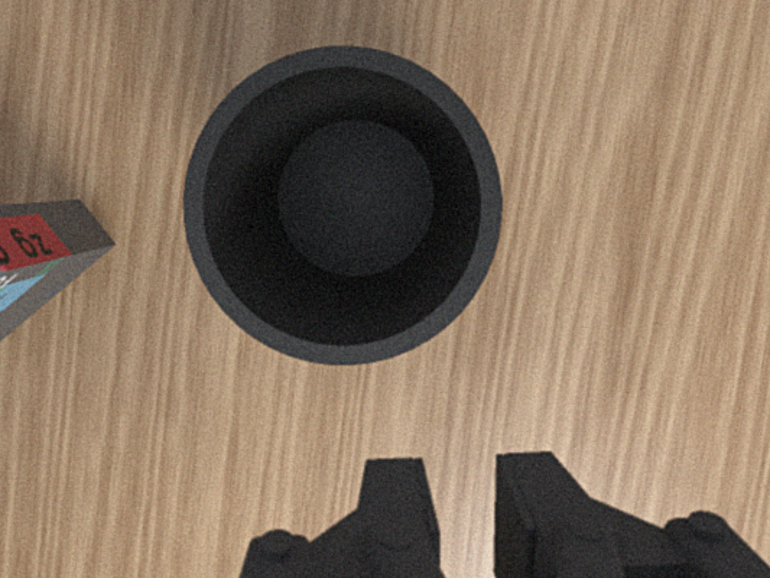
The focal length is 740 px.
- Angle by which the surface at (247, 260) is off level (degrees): 87
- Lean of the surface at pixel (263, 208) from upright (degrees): 9
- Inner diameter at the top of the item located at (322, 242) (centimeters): 6.0
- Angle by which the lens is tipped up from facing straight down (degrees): 9
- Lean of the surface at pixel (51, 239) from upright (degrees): 0
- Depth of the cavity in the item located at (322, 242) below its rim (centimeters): 7.0
